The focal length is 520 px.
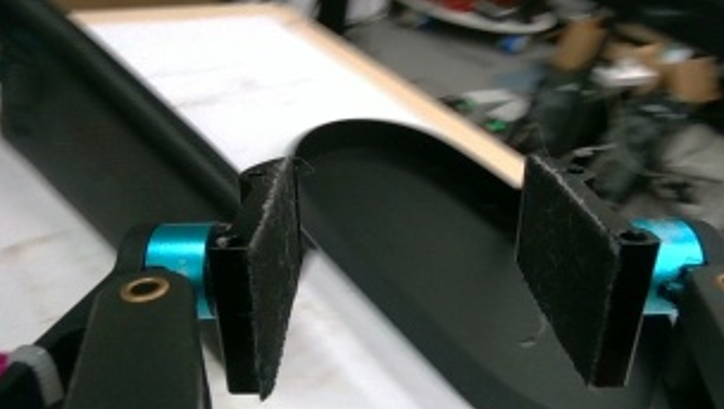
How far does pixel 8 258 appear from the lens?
28.7 cm

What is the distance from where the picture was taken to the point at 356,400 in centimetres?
25.5

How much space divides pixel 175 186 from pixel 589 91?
1604 millimetres

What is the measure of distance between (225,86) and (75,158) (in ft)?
0.866

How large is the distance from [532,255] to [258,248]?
0.059 meters

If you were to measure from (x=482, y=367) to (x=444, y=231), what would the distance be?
14.4cm

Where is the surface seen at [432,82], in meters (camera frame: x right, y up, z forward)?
(0.320, 0.554, 2.366)

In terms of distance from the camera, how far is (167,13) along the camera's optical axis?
2.051 ft

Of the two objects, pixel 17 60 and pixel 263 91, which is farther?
pixel 263 91

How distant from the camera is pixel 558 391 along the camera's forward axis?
282 mm

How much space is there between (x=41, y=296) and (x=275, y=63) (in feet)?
1.199

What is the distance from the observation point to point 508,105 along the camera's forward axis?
6.172 feet

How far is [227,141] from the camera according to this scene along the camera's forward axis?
424mm

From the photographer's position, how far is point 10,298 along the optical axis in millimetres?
267

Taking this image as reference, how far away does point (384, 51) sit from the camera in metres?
2.574

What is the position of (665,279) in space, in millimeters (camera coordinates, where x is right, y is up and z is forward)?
(47, -12, 78)

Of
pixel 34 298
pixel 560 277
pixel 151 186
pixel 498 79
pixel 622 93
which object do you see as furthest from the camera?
pixel 498 79

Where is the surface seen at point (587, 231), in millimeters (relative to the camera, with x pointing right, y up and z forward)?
(37, -5, 84)

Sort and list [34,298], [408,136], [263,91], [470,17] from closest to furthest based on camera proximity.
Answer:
[34,298]
[408,136]
[263,91]
[470,17]

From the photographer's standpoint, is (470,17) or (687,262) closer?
(687,262)

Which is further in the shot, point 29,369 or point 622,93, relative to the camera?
point 622,93

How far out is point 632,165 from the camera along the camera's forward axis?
1582 mm

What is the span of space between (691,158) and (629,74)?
26.60 inches
